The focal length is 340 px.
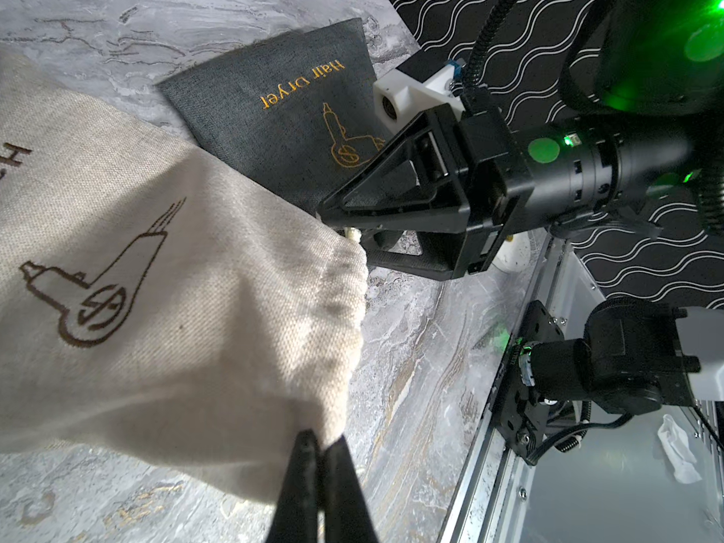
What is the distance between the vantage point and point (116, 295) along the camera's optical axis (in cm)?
13.7

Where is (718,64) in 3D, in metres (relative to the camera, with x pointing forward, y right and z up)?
(0.161, 0.153, 0.084)

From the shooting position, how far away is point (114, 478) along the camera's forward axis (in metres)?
0.178

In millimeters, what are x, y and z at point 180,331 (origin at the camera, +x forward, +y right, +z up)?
(120, -69, -21)

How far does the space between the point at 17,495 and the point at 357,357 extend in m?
0.195

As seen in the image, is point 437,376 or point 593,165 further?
point 437,376

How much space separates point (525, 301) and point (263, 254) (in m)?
0.457

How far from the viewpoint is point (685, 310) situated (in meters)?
0.342

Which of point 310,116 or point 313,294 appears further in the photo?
point 310,116

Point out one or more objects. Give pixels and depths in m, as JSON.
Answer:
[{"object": "grey pouch", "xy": [279, 111], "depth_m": 0.275}, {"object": "beige pouch", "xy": [88, 271], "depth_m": 0.145}]

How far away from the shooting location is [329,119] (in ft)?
0.905

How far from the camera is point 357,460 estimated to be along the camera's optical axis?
27.5 cm

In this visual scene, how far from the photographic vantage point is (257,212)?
160 mm

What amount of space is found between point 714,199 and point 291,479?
0.243 m

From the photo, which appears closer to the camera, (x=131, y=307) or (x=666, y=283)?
(x=131, y=307)

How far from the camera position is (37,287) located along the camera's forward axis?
5.42 inches

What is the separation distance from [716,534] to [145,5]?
3.441 ft

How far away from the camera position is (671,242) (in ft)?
1.856
